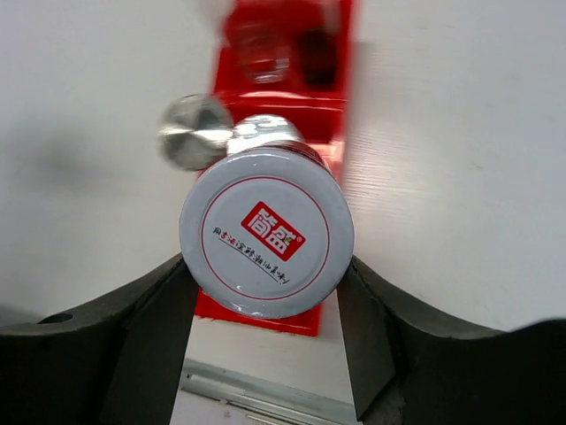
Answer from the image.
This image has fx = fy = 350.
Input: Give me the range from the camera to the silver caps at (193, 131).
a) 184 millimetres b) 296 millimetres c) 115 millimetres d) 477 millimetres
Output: b
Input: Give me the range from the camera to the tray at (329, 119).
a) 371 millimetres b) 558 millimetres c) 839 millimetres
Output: a
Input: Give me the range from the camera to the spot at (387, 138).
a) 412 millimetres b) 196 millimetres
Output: a
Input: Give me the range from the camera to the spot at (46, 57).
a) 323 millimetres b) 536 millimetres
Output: b
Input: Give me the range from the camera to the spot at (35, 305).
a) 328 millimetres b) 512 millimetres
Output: b
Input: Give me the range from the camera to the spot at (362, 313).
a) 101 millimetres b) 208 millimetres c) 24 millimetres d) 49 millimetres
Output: a
